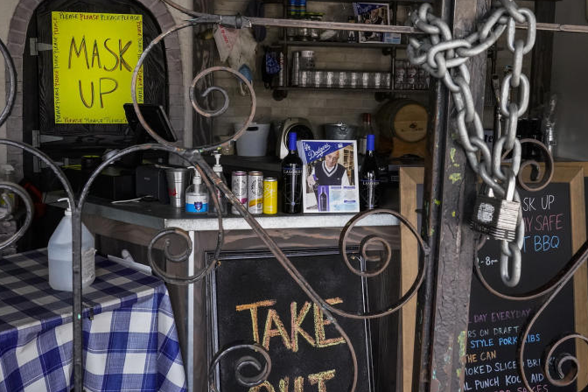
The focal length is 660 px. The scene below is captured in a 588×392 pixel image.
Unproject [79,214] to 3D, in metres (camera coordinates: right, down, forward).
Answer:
(-0.27, 0.02, 0.83)

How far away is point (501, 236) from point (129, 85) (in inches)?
186

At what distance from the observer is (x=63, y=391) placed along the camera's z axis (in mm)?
2102

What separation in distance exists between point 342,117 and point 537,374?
3583 mm

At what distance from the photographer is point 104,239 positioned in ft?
9.22

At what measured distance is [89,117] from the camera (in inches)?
200

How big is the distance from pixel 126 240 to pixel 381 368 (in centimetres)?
115

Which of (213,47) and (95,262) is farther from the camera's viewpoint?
(213,47)

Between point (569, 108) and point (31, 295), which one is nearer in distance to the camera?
point (31, 295)

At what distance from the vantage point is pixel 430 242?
89cm

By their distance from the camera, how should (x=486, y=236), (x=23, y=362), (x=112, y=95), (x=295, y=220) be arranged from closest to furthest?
1. (x=486, y=236)
2. (x=23, y=362)
3. (x=295, y=220)
4. (x=112, y=95)

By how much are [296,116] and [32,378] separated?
381 cm

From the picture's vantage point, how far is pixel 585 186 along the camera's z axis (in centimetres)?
245

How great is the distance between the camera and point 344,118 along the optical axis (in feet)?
18.6

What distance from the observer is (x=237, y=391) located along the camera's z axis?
237 centimetres

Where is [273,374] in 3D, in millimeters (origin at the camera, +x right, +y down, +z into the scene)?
(-73, 644, 2397)

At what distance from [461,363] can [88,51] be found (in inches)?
183

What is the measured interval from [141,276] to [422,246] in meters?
1.79

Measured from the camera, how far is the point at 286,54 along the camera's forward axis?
5254 millimetres

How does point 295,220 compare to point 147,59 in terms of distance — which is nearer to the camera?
point 295,220

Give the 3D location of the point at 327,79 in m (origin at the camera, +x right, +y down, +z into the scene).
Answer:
(0.28, -0.95, 5.31)

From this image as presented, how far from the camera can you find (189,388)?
8.10 ft

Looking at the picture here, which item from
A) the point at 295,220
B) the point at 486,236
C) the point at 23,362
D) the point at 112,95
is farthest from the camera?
the point at 112,95
